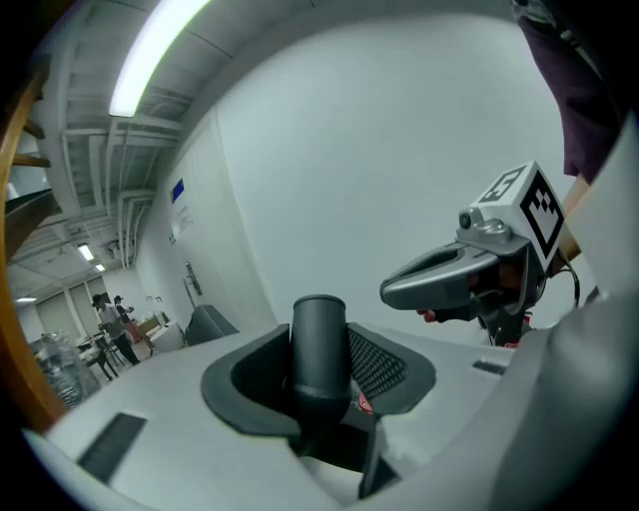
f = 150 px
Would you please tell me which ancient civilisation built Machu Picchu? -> The Inca.
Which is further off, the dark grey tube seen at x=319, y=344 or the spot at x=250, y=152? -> The spot at x=250, y=152.
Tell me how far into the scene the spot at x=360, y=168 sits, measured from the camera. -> Roughly 23in.
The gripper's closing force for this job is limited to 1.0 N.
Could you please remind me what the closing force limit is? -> The closing force is limited to 1.0 N.
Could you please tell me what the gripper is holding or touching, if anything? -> The gripper's dark jaws appear to have a dark grey cylinder between them.
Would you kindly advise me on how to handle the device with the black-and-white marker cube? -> Hold it gently, keeping the markers uncovered.
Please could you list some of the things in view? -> Gripper, dark cylinder, handheld device with marker cube, white wall, ceiling lights, people.
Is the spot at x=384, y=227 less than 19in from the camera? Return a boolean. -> False
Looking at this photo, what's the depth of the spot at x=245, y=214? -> Roughly 33in.
